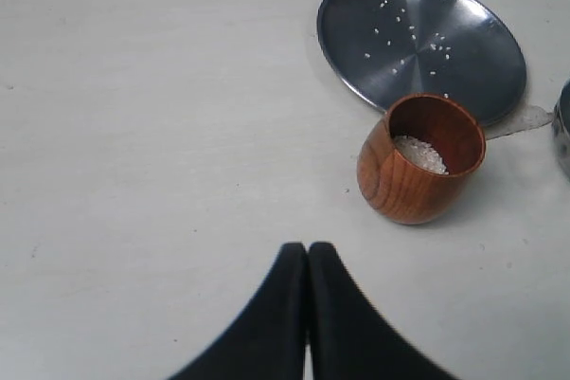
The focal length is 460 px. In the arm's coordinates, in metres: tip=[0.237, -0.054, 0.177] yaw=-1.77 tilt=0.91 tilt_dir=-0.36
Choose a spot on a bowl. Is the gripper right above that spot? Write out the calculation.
Bowl: pixel (411, 194)
Going straight down, the gripper lands at: (238, 367)
Offset right in the picture ≈ 0.099 m
Offset up in the picture ≈ 0.097 m
Picture right, in the arm's axes = (cos(yaw), sin(yaw)) = (cos(-1.77), sin(-1.77)) = (-0.198, -0.980)
Picture up, in the arm's axes = (-sin(yaw), cos(yaw)) = (0.980, -0.198)
Move = offset right × picture right + offset up × picture up = 0.099 × (-0.198, -0.980) + 0.097 × (0.980, -0.198) = (0.075, -0.116) m
Target = tip + move = (0.237, -0.054) + (0.075, -0.116) = (0.312, -0.170) m
Distance to move = √(0.075² + (-0.116)²) = 0.138 m
Lined up (within 0.02 m)? 0.138 ≥ 0.02, so no
